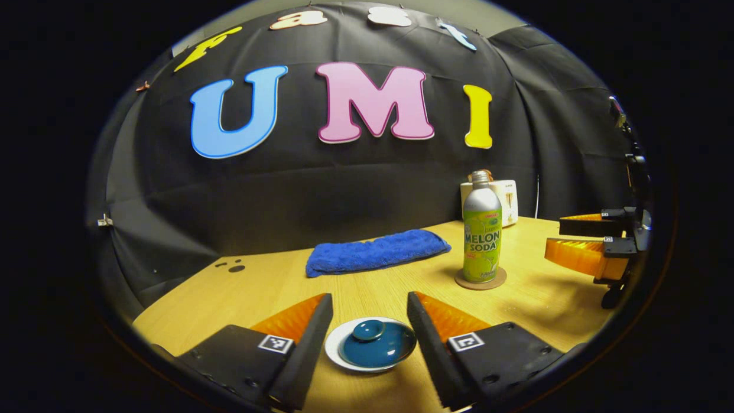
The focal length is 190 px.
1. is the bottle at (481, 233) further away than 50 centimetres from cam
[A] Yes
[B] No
[B]
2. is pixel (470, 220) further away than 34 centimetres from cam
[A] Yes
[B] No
[B]
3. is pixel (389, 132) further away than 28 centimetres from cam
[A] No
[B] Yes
[B]
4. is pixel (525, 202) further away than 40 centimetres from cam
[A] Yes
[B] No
[A]
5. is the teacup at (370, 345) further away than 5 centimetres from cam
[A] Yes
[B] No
[A]
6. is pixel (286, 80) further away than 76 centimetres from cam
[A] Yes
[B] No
[B]
